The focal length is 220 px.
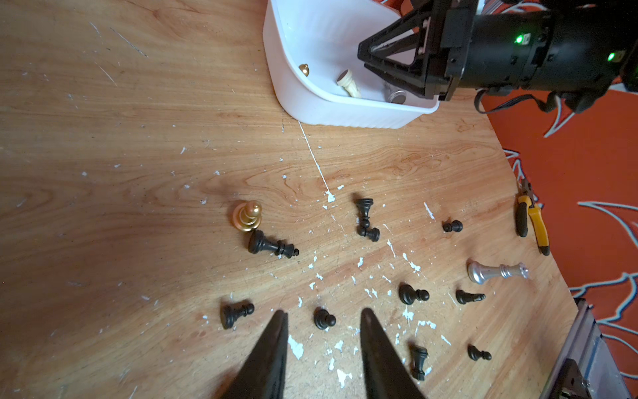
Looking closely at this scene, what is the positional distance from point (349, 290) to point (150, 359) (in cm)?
16.7

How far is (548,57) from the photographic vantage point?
0.176 meters

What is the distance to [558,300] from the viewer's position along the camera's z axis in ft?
1.499

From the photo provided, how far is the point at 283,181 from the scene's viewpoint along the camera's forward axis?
236mm

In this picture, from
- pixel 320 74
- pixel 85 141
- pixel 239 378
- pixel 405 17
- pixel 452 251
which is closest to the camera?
pixel 239 378

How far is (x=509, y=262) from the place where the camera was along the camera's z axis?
0.410m

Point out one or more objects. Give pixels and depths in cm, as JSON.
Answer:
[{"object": "black pawn", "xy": [325, 320], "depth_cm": 19.8}]

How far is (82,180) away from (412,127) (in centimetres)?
41.1

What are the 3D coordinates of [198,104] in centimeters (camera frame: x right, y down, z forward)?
(-12.0, -8.0, 21.6)

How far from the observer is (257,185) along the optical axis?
8.69 inches

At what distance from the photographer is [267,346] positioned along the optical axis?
72 mm

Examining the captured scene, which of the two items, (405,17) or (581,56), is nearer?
(581,56)

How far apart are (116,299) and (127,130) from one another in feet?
0.393

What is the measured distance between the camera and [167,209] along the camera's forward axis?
178 mm

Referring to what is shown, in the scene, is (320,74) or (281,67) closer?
(281,67)

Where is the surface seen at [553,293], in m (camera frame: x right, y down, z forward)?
(0.472, 0.194, 0.456)

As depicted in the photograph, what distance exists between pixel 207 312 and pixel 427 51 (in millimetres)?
281

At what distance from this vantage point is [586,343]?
17.56 inches
